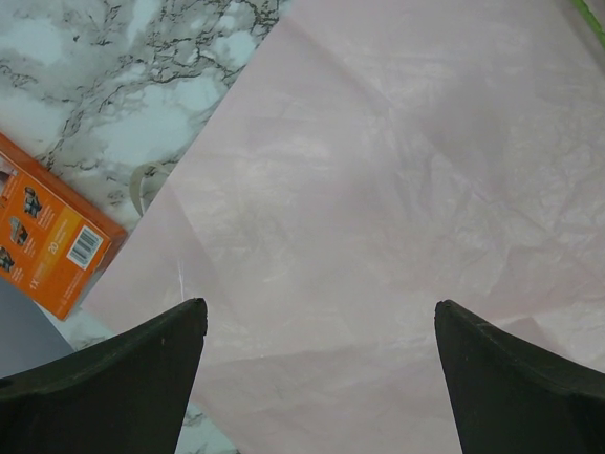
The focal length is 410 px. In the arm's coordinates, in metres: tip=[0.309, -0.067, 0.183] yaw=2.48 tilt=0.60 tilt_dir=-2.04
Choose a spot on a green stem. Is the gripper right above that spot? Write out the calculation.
Green stem: at (602, 37)
Going straight down, the gripper lands at: (357, 218)
Error right in the image ≈ 0.148 m
Error up in the image ≈ 0.116 m
Image right, in the arm's axes = (cos(yaw), sin(yaw)) = (cos(2.48), sin(2.48)) = (-0.789, 0.614)
Image up, in the arm's axes = (-sin(yaw), cos(yaw)) = (-0.614, -0.789)
Move = error right × image right + error up × image up = 0.148 × (-0.789, 0.614) + 0.116 × (-0.614, -0.789) = (-0.188, -0.001) m
Target = tip + move = (0.309, -0.067) + (-0.188, -0.001) = (0.121, -0.068) m
Distance to move = √((-0.188)² + (-0.001)²) = 0.188 m
Lined up (within 0.02 m)? 0.188 ≥ 0.02, so no
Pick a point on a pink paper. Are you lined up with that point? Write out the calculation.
Pink paper: at (404, 156)
Going straight down, the gripper lands at: (357, 218)
Error right in the image ≈ 0.033 m
Error up in the image ≈ 0.045 m
Image right, in the arm's axes = (cos(yaw), sin(yaw)) = (cos(2.48), sin(2.48)) = (-0.789, 0.614)
Image up, in the arm's axes = (-sin(yaw), cos(yaw)) = (-0.614, -0.789)
Move = error right × image right + error up × image up = 0.033 × (-0.789, 0.614) + 0.045 × (-0.614, -0.789) = (-0.054, -0.015) m
Target = tip + move = (0.309, -0.067) + (-0.054, -0.015) = (0.255, -0.082) m
Distance to move = √((-0.054)² + (-0.015)²) = 0.056 m
Lined up (within 0.02 m)? 0.056 ≥ 0.02, so no
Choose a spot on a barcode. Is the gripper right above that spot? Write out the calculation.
Barcode: at (87, 243)
Going straight down, the gripper lands at: (357, 218)
Error right in the image ≈ -0.211 m
Error up in the image ≈ -0.020 m
Image right, in the arm's axes = (cos(yaw), sin(yaw)) = (cos(2.48), sin(2.48)) = (-0.789, 0.614)
Image up, in the arm's axes = (-sin(yaw), cos(yaw)) = (-0.614, -0.789)
Move = error right × image right + error up × image up = -0.211 × (-0.789, 0.614) + (-0.020) × (-0.614, -0.789) = (0.179, -0.114) m
Target = tip + move = (0.309, -0.067) + (0.179, -0.114) = (0.488, -0.181) m
Distance to move = √(0.179² + (-0.114)²) = 0.212 m
Lined up (within 0.02 m)? 0.212 ≥ 0.02, so no
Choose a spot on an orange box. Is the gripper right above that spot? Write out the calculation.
Orange box: at (57, 240)
Going straight down, the gripper lands at: (357, 218)
Error right in the image ≈ -0.237 m
Error up in the image ≈ -0.017 m
Image right, in the arm's axes = (cos(yaw), sin(yaw)) = (cos(2.48), sin(2.48)) = (-0.789, 0.614)
Image up, in the arm's axes = (-sin(yaw), cos(yaw)) = (-0.614, -0.789)
Move = error right × image right + error up × image up = -0.237 × (-0.789, 0.614) + (-0.017) × (-0.614, -0.789) = (0.197, -0.132) m
Target = tip + move = (0.309, -0.067) + (0.197, -0.132) = (0.506, -0.199) m
Distance to move = √(0.197² + (-0.132)²) = 0.237 m
Lined up (within 0.02 m)? 0.237 ≥ 0.02, so no
